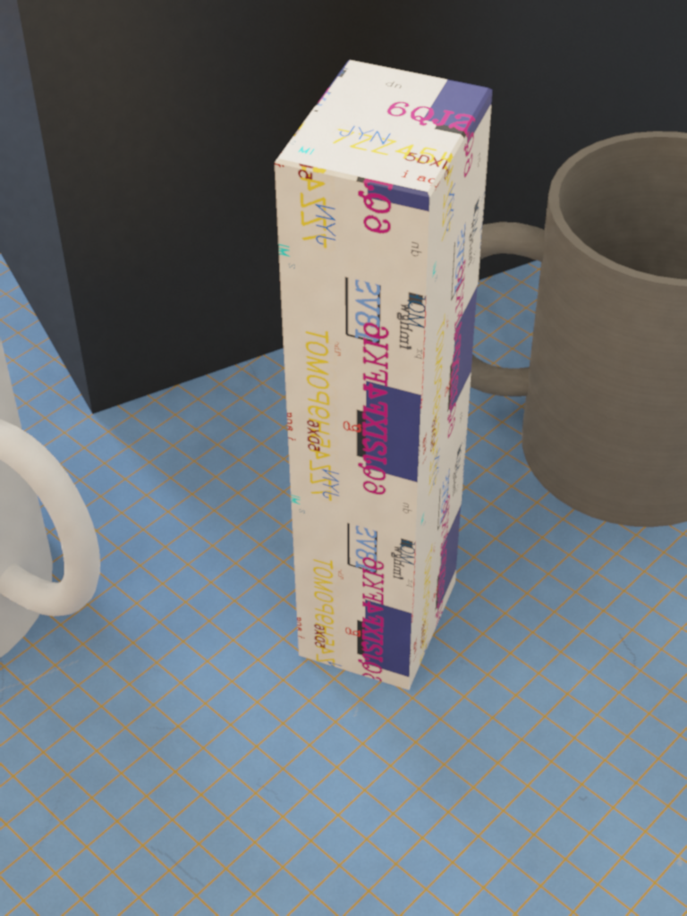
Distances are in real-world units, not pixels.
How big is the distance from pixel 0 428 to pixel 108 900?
5.22 inches

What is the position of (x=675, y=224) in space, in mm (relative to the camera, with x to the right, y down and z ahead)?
(112, -79, 496)

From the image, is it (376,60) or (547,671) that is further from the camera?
(376,60)

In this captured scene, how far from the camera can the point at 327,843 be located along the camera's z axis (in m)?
0.414

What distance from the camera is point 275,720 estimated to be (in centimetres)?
44.3

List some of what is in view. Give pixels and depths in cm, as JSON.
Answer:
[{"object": "box", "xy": [379, 356], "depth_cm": 35.6}]

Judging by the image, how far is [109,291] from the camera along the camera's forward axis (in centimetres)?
50.2

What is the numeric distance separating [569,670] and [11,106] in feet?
0.834

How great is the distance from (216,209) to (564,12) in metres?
0.142

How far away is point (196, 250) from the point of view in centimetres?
50.8

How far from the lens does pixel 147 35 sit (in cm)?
44.4

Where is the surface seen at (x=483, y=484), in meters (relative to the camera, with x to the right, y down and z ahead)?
(0.049, 0.009, 0.510)

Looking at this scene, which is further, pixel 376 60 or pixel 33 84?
pixel 376 60

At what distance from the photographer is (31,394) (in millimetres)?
543

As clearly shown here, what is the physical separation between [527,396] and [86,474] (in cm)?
15.6

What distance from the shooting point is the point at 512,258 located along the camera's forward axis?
58.8 cm

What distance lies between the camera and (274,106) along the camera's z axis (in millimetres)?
483

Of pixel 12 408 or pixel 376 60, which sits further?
pixel 376 60
